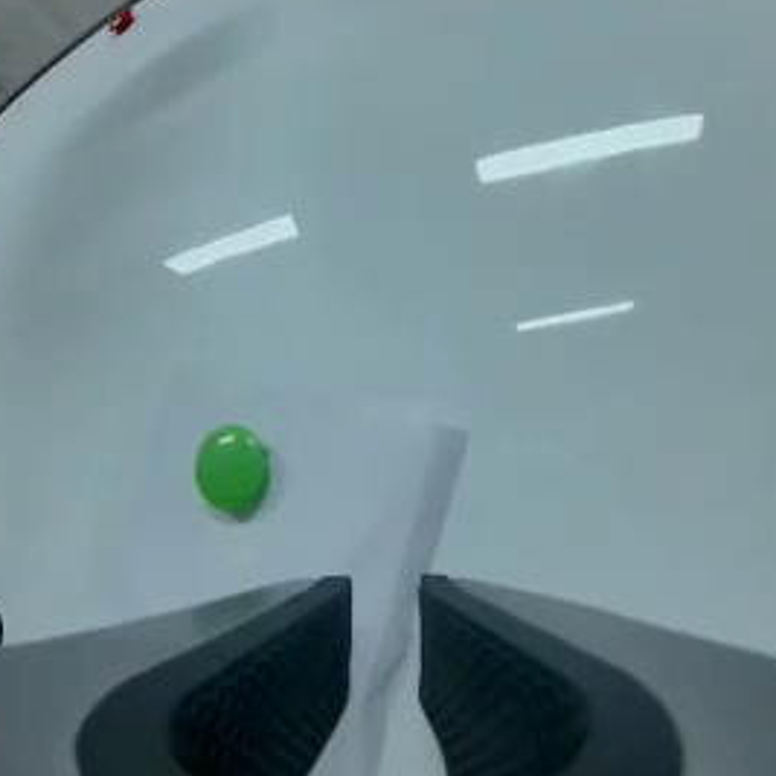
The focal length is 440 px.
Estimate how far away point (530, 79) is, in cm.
15.4
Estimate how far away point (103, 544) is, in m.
0.169
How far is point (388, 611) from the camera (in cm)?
12.3
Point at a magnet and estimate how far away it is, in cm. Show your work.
Location: (225, 472)
Edge pixels: (232, 425), (232, 518)
Apparent size = 518 − 425 = 93 px
True size ≈ 3.2 cm
Depth = focal length × true size ÷ apparent size = 440 × 3.2 ÷ 93 = 15.1 cm
